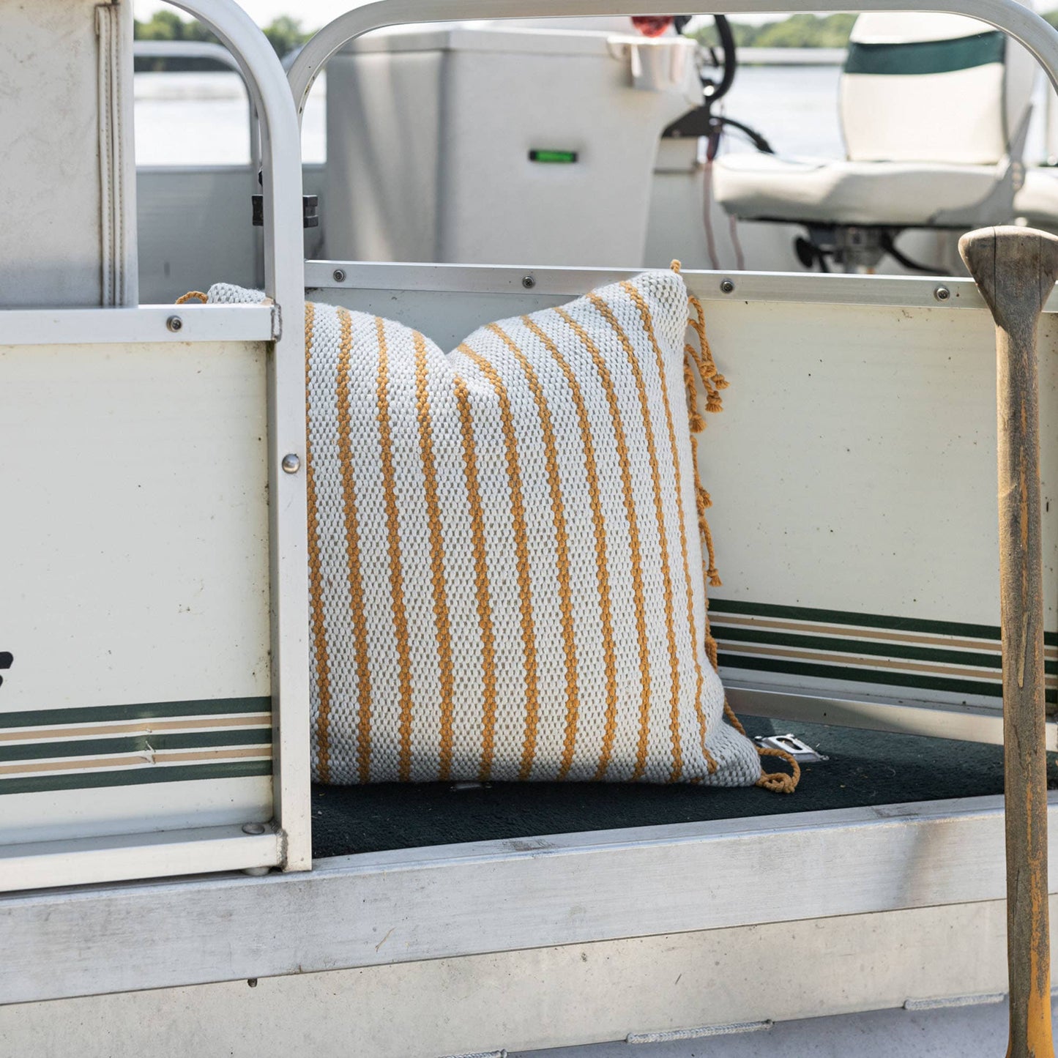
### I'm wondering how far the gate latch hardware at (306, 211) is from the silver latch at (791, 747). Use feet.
approx. 2.4 feet

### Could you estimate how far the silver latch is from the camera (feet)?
approx. 7.5 feet

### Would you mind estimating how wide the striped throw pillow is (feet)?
approx. 1.4 feet

